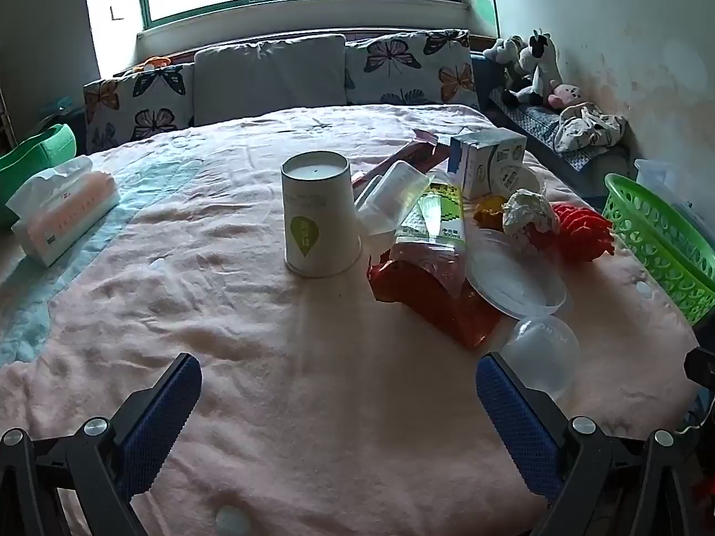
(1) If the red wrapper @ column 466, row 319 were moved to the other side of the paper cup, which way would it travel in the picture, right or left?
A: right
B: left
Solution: B
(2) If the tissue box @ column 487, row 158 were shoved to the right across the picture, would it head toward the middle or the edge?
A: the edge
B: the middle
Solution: A
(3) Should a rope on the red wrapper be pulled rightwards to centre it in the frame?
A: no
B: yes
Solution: A
